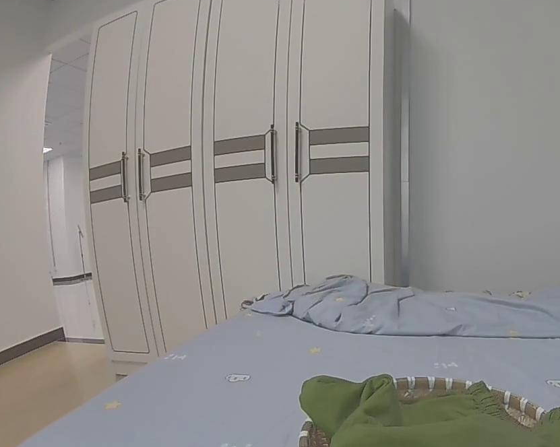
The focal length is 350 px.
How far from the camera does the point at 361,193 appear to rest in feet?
4.611

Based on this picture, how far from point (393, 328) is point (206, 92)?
1.356 metres

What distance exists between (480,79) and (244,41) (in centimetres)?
118.1

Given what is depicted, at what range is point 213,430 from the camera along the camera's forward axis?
47.3 centimetres

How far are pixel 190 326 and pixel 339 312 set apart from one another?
1.039 meters

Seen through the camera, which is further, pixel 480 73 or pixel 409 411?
pixel 480 73

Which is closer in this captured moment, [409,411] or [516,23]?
[409,411]

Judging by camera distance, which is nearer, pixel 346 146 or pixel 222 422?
pixel 222 422

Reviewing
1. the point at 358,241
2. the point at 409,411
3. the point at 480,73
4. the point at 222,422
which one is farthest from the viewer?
the point at 480,73

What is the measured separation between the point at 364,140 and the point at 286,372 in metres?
1.020

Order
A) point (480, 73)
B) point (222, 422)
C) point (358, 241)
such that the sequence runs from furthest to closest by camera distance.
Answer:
point (480, 73) → point (358, 241) → point (222, 422)

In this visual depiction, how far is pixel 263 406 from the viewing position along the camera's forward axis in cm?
53.3

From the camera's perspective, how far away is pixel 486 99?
165.0 cm

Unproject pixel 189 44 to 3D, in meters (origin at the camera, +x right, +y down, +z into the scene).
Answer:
(-0.463, -0.842, 1.701)

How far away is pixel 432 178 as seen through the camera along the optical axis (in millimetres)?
1758

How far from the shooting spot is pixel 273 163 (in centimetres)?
154.6

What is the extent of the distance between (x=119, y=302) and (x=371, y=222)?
4.641 feet

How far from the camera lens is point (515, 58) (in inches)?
62.43

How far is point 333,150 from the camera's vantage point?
4.756 ft

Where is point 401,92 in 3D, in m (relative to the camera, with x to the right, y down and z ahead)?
(0.598, -0.727, 1.812)

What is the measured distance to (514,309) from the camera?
2.539 feet

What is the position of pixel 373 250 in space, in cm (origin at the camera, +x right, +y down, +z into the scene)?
(37.1, 10.3, 138.8)

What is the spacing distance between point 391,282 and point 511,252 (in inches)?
27.91
